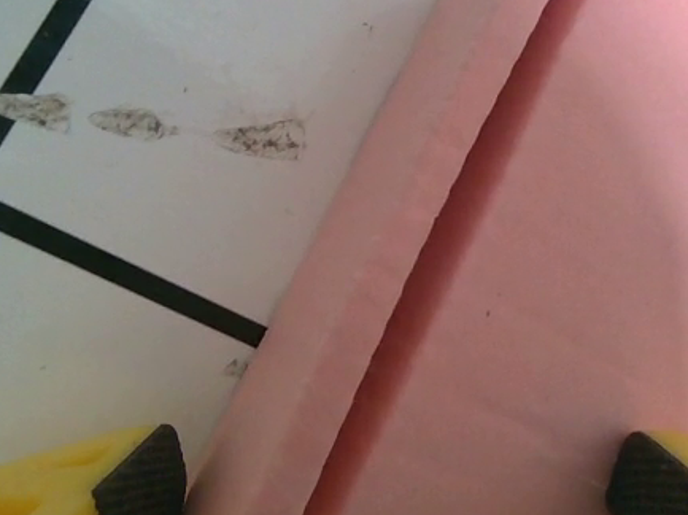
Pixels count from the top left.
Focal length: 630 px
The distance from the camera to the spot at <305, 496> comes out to seven centimetres.
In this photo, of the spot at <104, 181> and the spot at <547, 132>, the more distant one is the spot at <104, 181>.
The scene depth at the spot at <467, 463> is eight centimetres.
